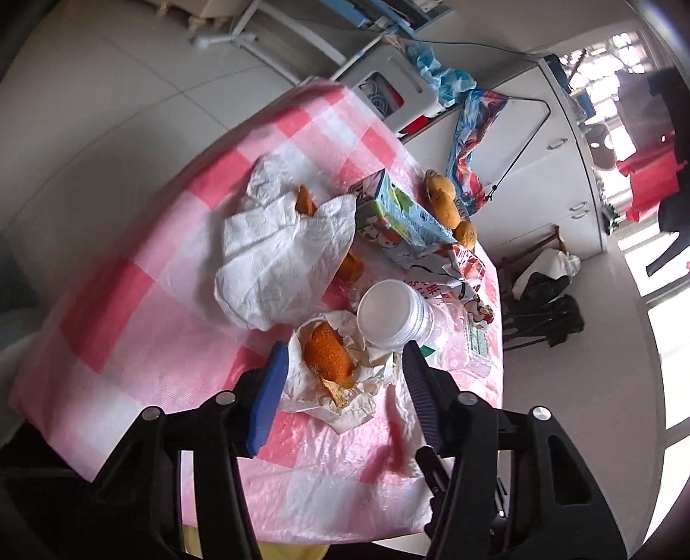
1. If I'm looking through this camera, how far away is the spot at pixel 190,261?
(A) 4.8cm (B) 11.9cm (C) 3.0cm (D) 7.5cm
B
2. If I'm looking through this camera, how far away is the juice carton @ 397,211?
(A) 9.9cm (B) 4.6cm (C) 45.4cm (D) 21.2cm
D
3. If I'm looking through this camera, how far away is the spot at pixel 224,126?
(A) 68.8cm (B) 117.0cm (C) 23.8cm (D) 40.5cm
A
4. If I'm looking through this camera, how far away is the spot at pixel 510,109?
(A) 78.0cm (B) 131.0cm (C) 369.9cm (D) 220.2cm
A
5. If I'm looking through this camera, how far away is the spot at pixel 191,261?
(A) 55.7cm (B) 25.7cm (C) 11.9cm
C
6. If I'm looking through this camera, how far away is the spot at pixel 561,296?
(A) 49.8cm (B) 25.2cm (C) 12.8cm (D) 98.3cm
D
